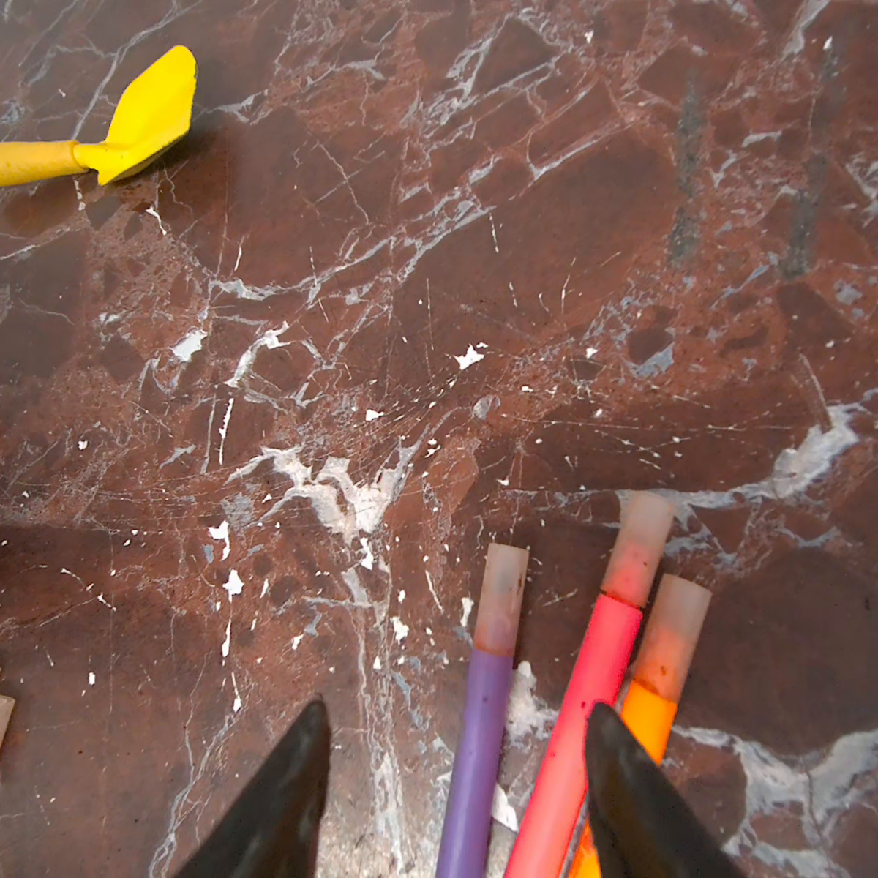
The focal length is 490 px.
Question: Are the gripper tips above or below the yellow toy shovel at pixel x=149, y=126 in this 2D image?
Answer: below

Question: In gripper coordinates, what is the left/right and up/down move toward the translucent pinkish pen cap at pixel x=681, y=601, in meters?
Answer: right: 0.077 m / down: 0.029 m

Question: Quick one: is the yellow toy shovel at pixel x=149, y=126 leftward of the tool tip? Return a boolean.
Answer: true

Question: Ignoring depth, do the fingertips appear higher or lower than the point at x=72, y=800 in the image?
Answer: higher

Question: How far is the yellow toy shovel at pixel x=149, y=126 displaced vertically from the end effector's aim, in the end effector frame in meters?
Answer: up: 0.114 m

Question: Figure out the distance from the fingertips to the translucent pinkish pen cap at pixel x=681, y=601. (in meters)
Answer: roughly 0.102 m

